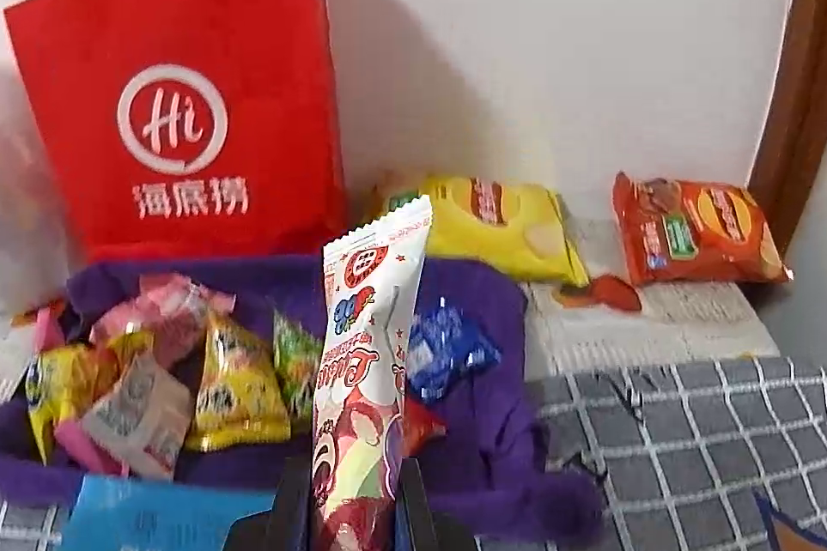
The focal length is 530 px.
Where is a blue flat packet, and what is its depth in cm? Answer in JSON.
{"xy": [161, 544], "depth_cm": 21.3}
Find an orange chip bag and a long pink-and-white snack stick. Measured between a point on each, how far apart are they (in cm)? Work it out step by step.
Orange chip bag: at (696, 233), depth ≈ 40.5 cm
Long pink-and-white snack stick: at (365, 374), depth ≈ 10.8 cm
Offset in the image plane ≈ 33.2 cm
Depth offset = 40.5 - 10.8 = 29.7 cm
Total distance = √(offset in the image plane² + depth offset²) = √(33.2² + 29.7²) = 44.5 cm
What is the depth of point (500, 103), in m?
0.427
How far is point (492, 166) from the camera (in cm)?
47.1
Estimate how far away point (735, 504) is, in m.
0.256
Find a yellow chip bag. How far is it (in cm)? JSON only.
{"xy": [502, 223], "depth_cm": 41.7}
